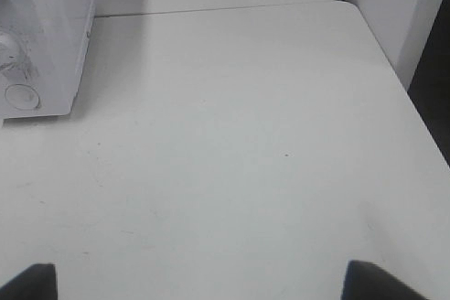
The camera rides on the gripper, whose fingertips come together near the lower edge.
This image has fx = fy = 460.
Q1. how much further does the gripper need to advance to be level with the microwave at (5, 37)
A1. 14.3in.

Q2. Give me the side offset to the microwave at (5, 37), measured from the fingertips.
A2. 7.0in to the left.

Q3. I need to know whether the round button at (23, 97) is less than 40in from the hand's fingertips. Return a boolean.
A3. True

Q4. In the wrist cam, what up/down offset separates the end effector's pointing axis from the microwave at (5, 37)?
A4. 1.5in up.

